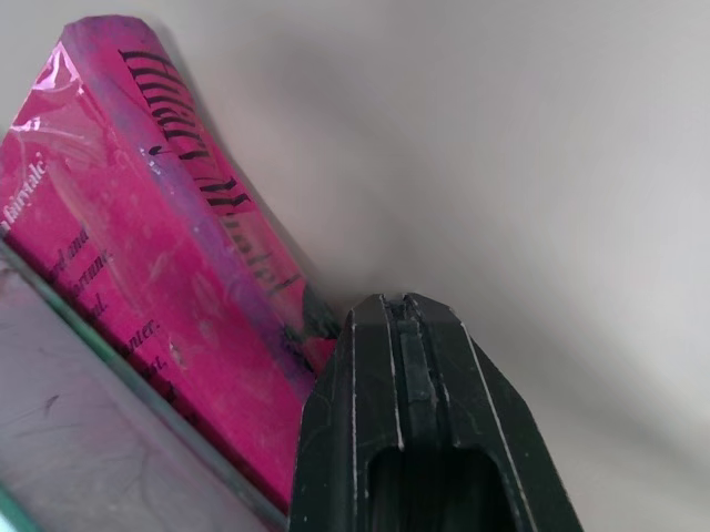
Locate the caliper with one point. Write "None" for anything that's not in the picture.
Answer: None
How far would I have to move to get from the point at (555, 132) to the magenta-pink book at (168, 266) in a straight line? Round it. Write "None" for anything that's not in the picture.
Answer: around 8 cm
Depth reading at the point at (284, 309)? Round it.
Answer: around 9 cm
